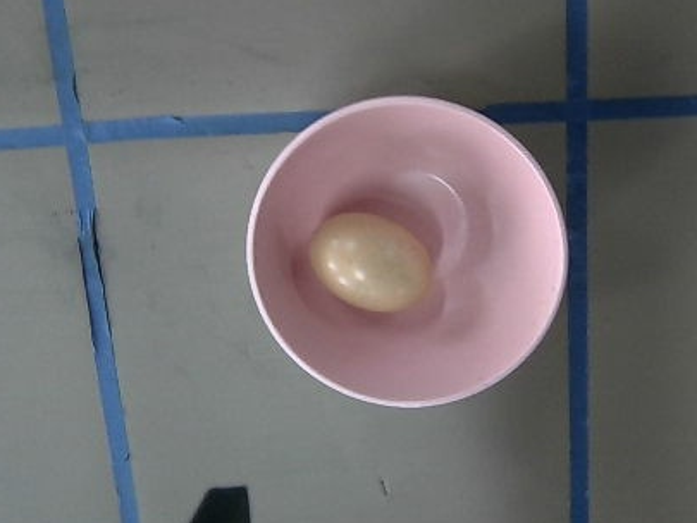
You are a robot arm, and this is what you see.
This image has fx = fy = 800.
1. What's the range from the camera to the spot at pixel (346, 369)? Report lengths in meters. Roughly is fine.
0.36 m
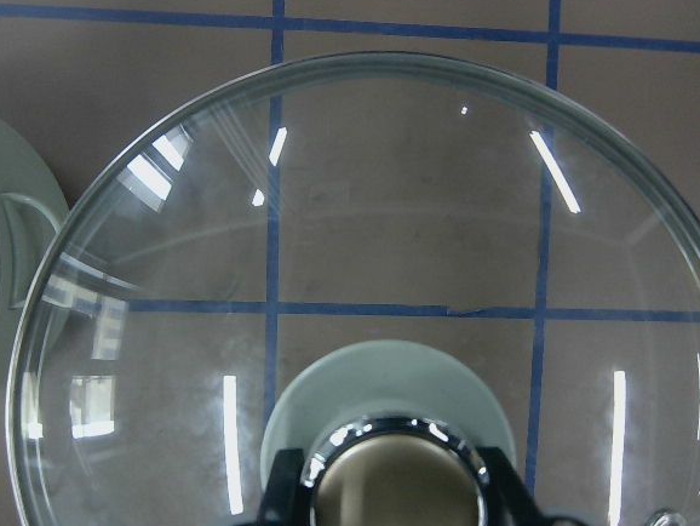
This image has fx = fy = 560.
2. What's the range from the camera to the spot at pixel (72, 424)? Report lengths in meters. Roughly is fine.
0.20 m
